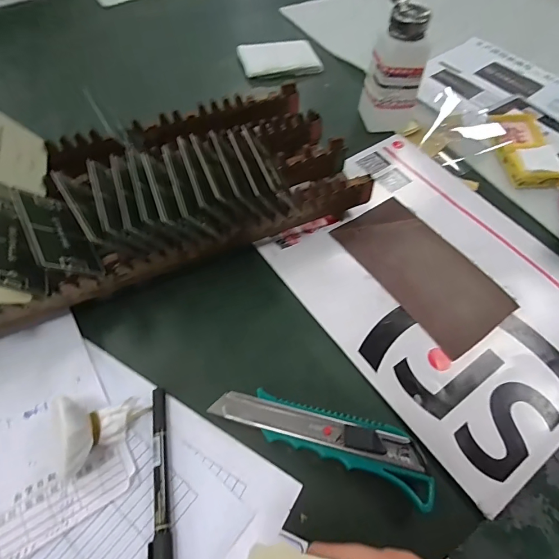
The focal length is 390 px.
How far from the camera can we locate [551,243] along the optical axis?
39.6 centimetres

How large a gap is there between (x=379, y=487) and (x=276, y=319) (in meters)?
0.15

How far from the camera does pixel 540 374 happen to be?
315 mm

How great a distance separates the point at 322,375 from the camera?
31.2cm

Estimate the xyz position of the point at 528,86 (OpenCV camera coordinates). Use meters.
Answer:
(0.339, -0.263, 0.532)

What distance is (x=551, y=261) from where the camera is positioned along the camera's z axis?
1.239ft

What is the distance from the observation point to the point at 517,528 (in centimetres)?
85.2

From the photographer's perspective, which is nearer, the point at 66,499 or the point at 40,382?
the point at 66,499

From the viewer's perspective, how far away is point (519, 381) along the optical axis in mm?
312

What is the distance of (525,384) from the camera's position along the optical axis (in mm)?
310

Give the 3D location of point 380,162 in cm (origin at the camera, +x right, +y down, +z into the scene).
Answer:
(11.7, -13.5, 45.2)

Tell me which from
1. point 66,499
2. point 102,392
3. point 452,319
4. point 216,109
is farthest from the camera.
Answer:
point 216,109

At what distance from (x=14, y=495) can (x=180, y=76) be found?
1.653 feet

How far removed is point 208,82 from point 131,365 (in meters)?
0.40

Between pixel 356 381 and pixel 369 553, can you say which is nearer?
pixel 369 553

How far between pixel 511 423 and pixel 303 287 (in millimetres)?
194

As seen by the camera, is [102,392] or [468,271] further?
[468,271]

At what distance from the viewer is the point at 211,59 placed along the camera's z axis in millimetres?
566

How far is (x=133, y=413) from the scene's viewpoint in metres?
0.29

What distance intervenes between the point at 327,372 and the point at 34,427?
22.3 centimetres

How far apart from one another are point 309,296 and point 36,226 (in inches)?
8.72

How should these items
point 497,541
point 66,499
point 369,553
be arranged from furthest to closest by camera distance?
point 497,541 > point 66,499 > point 369,553

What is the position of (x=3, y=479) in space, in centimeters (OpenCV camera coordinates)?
(-18.7, 13.6, 26.4)
